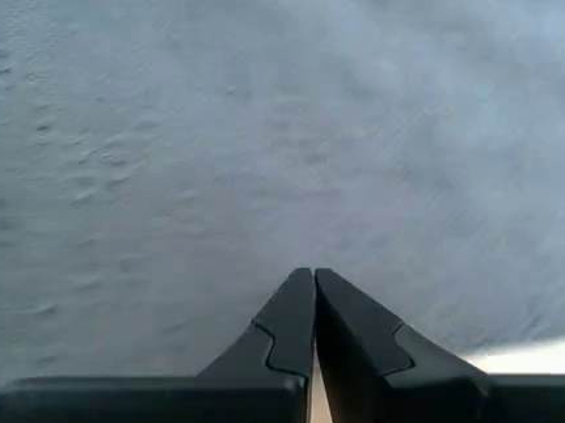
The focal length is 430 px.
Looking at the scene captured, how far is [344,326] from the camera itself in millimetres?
74

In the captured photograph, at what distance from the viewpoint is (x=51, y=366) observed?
11.2 cm

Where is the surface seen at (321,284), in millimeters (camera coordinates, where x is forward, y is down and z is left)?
(91, 16, -8)

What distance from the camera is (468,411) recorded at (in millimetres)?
37

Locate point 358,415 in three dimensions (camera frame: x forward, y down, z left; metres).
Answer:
(0.068, 0.033, -0.012)

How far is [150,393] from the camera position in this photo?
3.4 centimetres

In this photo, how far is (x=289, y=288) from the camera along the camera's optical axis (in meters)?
0.089

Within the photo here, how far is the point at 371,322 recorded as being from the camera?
0.241 feet

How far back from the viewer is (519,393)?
35mm

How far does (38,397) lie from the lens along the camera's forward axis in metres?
0.034

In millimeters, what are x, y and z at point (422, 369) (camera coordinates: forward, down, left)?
(59, 22, -19)

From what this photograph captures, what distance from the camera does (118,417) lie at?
0.034 m
